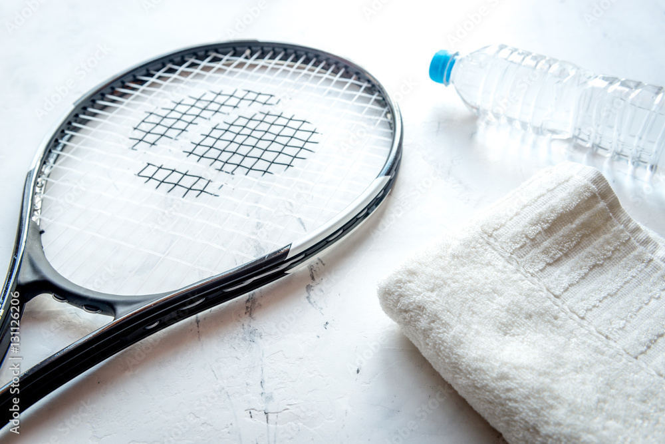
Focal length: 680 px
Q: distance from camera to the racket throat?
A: 0.579 m
